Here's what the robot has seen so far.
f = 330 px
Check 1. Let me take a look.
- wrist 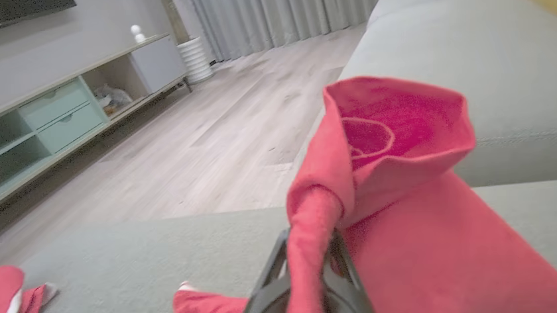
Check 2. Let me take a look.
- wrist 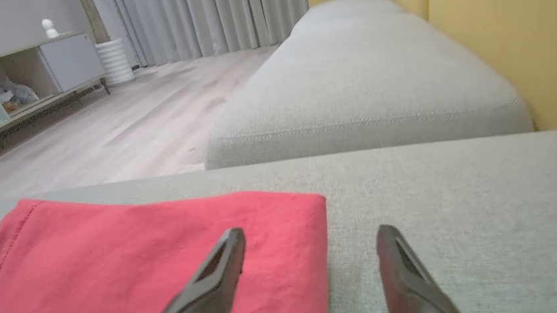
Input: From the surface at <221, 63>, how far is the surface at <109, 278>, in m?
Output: 3.15
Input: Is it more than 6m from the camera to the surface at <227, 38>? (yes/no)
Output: No.
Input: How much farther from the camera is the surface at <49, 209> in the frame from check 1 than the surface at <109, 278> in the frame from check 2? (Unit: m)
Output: 1.62
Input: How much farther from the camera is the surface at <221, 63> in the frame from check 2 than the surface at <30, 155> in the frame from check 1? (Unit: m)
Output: 1.12
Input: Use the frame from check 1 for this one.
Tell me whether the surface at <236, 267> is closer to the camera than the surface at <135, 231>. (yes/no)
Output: Yes.
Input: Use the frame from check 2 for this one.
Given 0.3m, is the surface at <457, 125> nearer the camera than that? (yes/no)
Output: No.
